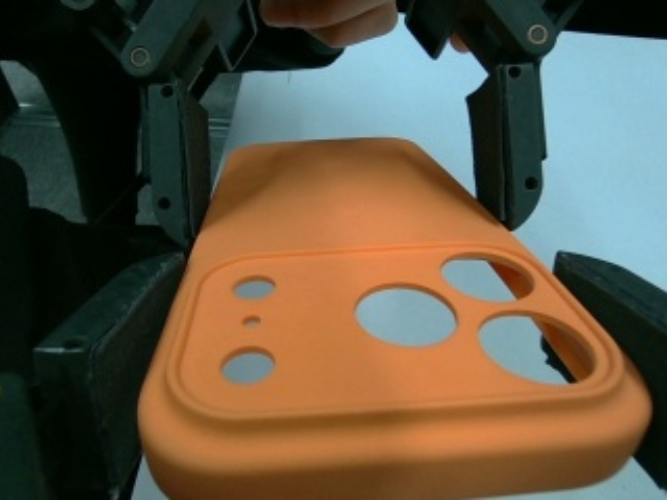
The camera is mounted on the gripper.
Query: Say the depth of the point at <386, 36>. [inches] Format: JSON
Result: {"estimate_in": 17.8}
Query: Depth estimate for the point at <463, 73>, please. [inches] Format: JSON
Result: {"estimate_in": 16.4}
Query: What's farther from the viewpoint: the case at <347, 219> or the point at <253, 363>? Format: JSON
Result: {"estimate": "point at <253, 363>"}
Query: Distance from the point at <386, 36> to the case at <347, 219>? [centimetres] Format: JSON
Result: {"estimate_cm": 41.1}
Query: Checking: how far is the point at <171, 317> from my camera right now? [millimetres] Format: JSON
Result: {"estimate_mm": 72}
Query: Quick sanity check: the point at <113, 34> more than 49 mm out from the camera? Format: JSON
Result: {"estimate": true}
